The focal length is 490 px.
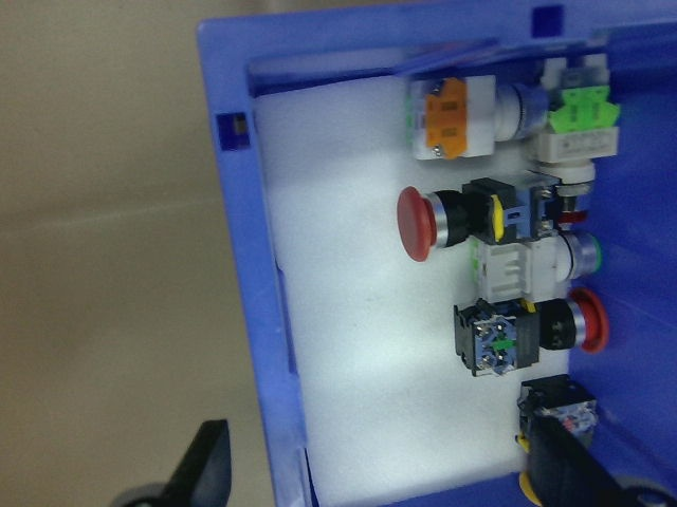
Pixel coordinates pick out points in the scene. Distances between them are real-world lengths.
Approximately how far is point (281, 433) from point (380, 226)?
0.140 meters

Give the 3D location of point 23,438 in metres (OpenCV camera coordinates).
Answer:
(-0.193, 0.113, 0.294)

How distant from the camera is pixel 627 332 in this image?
0.254m

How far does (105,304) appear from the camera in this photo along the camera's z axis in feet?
0.916

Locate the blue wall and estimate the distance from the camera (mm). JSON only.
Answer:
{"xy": [264, 317], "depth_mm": 159}

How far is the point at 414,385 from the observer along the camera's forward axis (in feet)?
1.000

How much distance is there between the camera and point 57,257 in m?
0.267

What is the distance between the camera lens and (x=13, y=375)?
282 mm

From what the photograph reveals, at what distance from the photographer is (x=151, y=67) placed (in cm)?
24.9

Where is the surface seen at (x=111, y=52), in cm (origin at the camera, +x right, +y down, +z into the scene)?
(-11.6, -10.1, 24.4)

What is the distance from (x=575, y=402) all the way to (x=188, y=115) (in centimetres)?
27.1

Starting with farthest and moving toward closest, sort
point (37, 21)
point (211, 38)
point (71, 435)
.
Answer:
point (71, 435) → point (37, 21) → point (211, 38)

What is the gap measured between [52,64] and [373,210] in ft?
0.588

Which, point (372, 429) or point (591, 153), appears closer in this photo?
point (591, 153)

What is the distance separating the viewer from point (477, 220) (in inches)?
9.67

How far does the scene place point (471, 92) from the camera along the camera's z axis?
22.6 cm

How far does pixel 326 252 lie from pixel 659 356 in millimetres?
175

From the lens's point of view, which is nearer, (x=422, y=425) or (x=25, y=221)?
(x=25, y=221)
